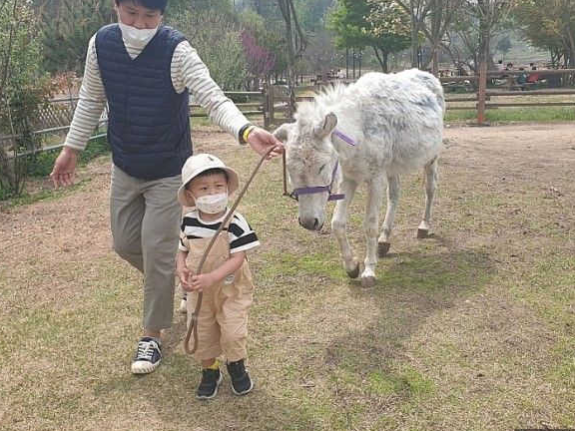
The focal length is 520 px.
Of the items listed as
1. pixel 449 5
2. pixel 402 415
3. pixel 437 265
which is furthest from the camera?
pixel 449 5

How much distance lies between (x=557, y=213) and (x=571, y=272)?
170 centimetres

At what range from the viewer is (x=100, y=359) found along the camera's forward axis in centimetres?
314

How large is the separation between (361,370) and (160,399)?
1065 millimetres

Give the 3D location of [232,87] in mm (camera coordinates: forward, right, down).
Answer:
(25740, -2739, -6364)

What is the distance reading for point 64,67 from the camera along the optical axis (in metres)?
22.1

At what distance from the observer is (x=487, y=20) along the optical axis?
2326 cm

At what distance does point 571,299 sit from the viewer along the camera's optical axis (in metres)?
3.53

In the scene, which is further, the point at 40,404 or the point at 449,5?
the point at 449,5

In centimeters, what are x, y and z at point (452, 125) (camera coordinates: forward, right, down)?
(1462, 469, -257)

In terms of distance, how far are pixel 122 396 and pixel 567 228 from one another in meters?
4.26

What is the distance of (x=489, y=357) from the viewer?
114 inches

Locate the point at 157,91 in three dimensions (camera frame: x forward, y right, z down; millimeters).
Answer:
(2722, -679, -650)

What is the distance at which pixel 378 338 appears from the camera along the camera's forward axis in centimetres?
320

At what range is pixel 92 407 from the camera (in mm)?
2682

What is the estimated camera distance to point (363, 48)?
1345 inches

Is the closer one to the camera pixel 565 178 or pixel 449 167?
pixel 565 178

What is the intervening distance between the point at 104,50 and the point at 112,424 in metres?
1.88

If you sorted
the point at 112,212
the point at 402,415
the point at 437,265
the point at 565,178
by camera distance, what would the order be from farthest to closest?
1. the point at 565,178
2. the point at 437,265
3. the point at 112,212
4. the point at 402,415

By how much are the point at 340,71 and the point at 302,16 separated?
1516cm

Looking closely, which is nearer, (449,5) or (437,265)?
(437,265)

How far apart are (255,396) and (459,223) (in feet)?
11.4

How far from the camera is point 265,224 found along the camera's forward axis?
558cm
